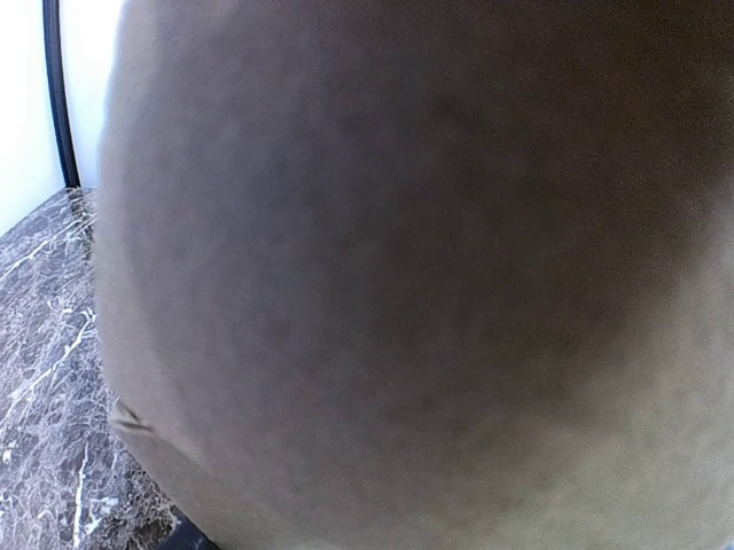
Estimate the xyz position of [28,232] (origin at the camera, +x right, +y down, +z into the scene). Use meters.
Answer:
(-0.635, -0.087, 0.571)

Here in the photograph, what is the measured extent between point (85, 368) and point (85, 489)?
152 millimetres

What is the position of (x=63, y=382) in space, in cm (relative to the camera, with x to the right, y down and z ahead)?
(-32.4, 11.6, 33.9)

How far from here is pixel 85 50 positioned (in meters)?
0.631

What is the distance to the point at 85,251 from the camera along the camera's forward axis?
541mm

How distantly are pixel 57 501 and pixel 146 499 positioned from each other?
9.0cm

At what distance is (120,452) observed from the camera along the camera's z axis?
0.962 feet

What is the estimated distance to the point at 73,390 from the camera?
13.18 inches

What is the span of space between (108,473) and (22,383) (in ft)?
0.574

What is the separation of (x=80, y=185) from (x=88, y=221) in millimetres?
322

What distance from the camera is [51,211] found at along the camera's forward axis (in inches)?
25.29

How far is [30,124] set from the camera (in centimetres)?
61.5

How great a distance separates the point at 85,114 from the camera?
720 millimetres

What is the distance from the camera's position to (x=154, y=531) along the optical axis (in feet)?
0.792

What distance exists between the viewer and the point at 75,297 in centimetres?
45.1

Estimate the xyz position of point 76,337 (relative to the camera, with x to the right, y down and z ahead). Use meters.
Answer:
(-0.345, 0.074, 0.394)
